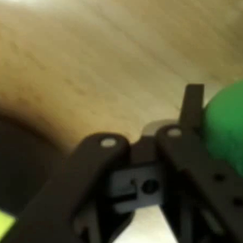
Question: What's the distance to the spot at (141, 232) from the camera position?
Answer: about 10.7 in

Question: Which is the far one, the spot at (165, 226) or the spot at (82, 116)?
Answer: the spot at (165, 226)

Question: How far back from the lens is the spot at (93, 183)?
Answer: about 4.0 in

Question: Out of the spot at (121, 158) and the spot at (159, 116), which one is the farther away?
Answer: the spot at (159, 116)

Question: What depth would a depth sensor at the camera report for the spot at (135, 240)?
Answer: about 11.0 in

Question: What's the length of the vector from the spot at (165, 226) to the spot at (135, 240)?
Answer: about 1.1 in

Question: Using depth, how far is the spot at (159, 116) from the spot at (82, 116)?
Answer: about 1.5 in

